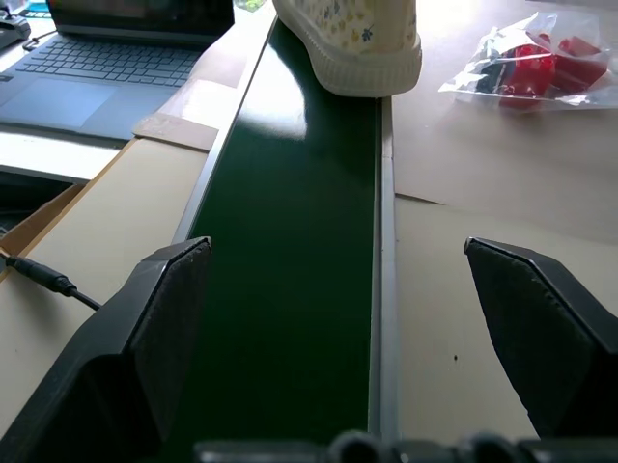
### Out of pixel (x=149, y=286) and pixel (x=435, y=112), which is closer in? Format: JSON
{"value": "pixel (x=149, y=286)"}

### What's the spatial distance between the belt shoe at (x=352, y=42) and pixel (x=69, y=67) in meters? A rough figure will do. Format: JSON
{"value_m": 0.48}

### Is the belt shoe at (x=352, y=42) out past 0.4 m from the camera? Format: JSON
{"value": false}

### Which object has the greater depth, pixel (x=69, y=67) or pixel (x=81, y=297)? Format: JSON
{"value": "pixel (x=69, y=67)"}

### Find the distance between pixel (x=462, y=81) and the camera. [meters] A rough figure will do. Format: JSON
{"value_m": 0.32}

### Which object has the greater depth, pixel (x=107, y=64) or pixel (x=79, y=247)? Format: JSON
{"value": "pixel (x=107, y=64)"}

